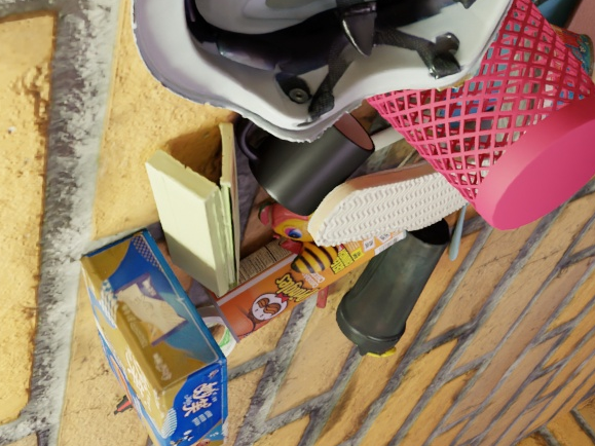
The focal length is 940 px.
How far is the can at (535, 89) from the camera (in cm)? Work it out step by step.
Edge pixels: (511, 10), (511, 145)
Physical size across the line of sight ≈ 12.5 cm
Size in the image = 145 - 10 = 135 px
Depth = focal length × physical size / size in the image = 940 × 12.5 / 135 = 87.0 cm
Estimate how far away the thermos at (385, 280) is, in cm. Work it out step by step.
Edge pixels: (443, 220), (375, 355)
Physical size across the line of sight ≈ 19.6 cm
Size in the image = √((443 - 375)² + (355 - 220)²) = 151 px
Depth = focal length × physical size / size in the image = 940 × 19.6 / 151 = 122.0 cm
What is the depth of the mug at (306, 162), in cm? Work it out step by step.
Edge pixels: (237, 145), (374, 146)
Physical size across the line of sight ≈ 12.3 cm
Size in the image = √((374 - 237)² + (146 - 145)²) = 137 px
Depth = focal length × physical size / size in the image = 940 × 12.3 / 137 = 84.4 cm
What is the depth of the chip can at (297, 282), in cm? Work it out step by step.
Edge pixels: (213, 334), (404, 233)
Physical size across the line of sight ≈ 23.5 cm
Size in the image = √((404 - 213)² + (334 - 233)²) = 216 px
Depth = focal length × physical size / size in the image = 940 × 23.5 / 216 = 102.3 cm
